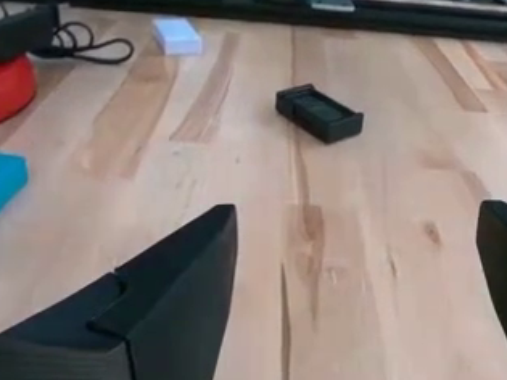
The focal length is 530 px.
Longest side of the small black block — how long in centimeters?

6.8 centimeters

